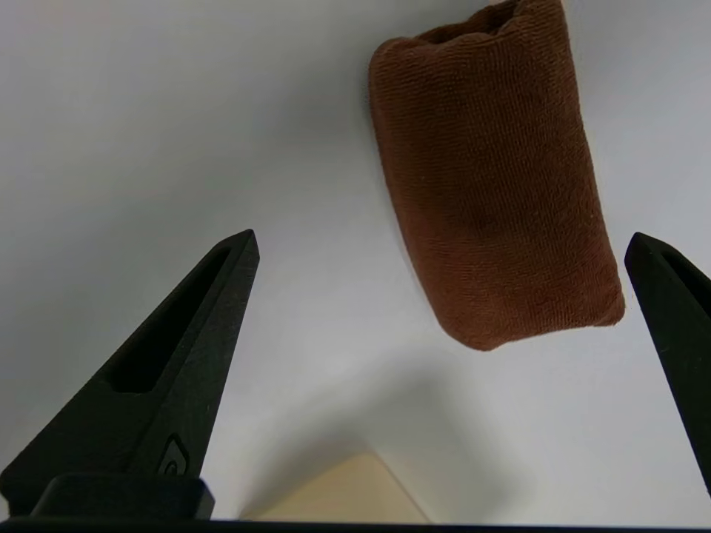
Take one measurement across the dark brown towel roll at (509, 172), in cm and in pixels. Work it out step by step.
True span ≈ 7.2 cm
Edges: (391, 197), (589, 156)
Span in pixels = √((589 − 391)² + (197 − 156)²) = 202 px
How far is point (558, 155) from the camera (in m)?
0.156
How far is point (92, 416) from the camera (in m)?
0.068
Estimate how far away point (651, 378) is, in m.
0.281
